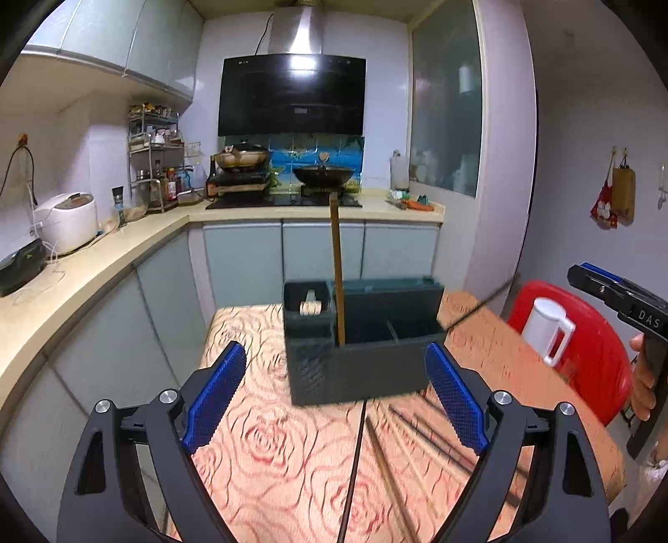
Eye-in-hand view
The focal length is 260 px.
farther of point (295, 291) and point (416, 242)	Point (416, 242).
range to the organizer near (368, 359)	30.2cm.
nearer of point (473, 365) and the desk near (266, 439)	The desk near (266, 439).
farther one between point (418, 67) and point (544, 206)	Point (544, 206).
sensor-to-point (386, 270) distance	124.1cm.
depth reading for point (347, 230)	113.1cm.
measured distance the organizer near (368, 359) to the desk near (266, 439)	16.9cm.
